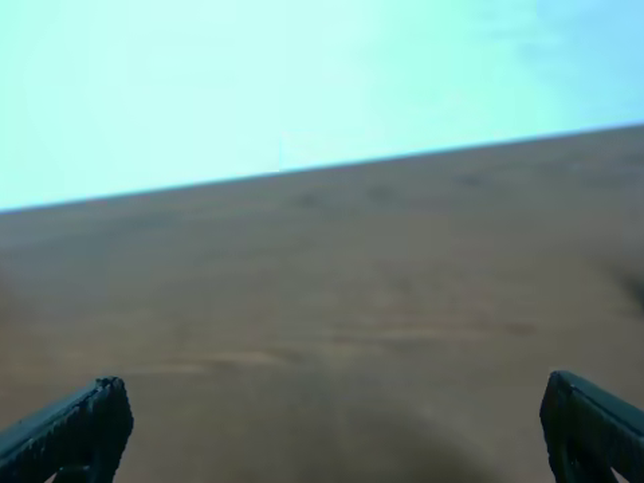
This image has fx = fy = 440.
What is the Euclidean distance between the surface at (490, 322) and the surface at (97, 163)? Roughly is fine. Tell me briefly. My estimate is 55 centimetres.
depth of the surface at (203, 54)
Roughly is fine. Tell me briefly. 53 centimetres or so.
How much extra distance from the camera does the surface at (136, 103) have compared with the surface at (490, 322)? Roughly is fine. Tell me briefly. Just about 24 centimetres.
